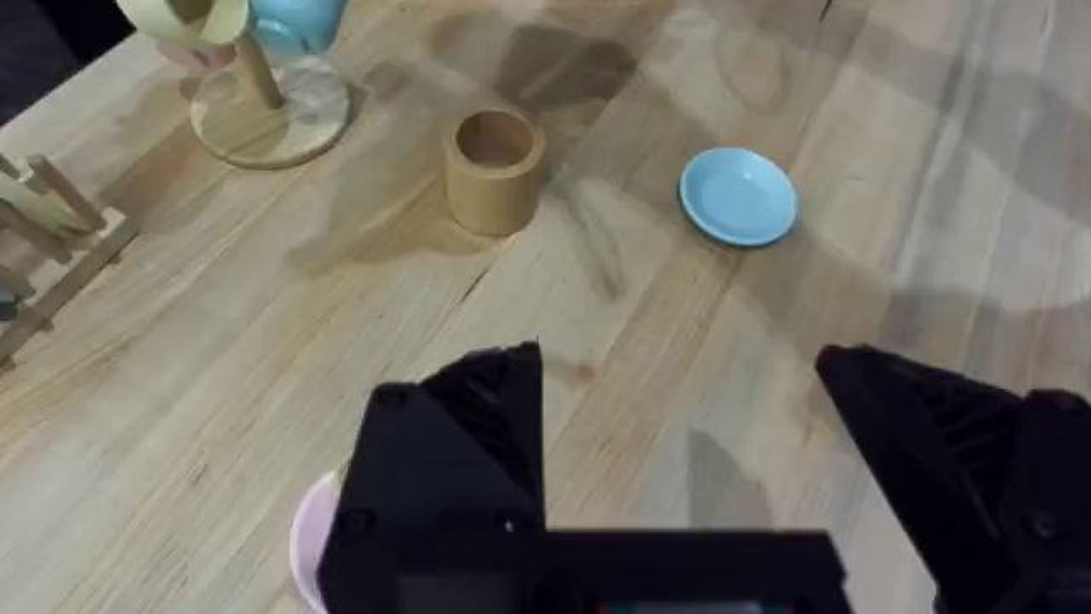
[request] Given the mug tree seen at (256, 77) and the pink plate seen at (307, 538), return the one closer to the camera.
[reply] the pink plate
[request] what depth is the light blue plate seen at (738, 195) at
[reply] 42.1cm
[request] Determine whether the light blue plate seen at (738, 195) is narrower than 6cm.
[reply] no
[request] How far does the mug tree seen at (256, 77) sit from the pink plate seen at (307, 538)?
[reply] 27.7cm
